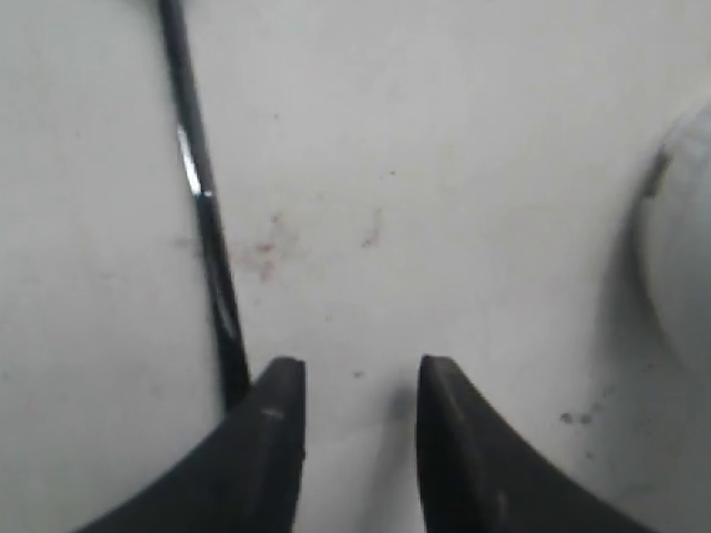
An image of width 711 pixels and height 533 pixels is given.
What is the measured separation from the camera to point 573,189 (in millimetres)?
137

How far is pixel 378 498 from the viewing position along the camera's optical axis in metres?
0.147

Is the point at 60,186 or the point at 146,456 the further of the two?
the point at 146,456

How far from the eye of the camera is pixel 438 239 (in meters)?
0.130

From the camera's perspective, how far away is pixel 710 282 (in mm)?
115

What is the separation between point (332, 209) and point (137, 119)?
0.127 ft

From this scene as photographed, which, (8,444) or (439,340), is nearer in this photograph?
(8,444)

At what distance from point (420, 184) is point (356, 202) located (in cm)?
1.4

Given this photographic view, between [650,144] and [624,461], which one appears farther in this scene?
[624,461]

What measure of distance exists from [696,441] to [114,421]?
153 millimetres

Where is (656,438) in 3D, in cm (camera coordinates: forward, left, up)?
(17.0, -8.2, -4.7)

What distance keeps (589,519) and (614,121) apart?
0.094 meters

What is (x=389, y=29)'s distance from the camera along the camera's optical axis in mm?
114

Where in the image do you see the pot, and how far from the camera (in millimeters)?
(710, 288), 115 millimeters

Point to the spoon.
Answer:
(198, 176)

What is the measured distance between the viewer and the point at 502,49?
0.122 metres

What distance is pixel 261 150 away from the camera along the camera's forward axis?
0.113 metres

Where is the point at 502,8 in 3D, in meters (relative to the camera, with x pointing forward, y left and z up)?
(0.119, -0.029, 0.051)

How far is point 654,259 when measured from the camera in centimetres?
13.3
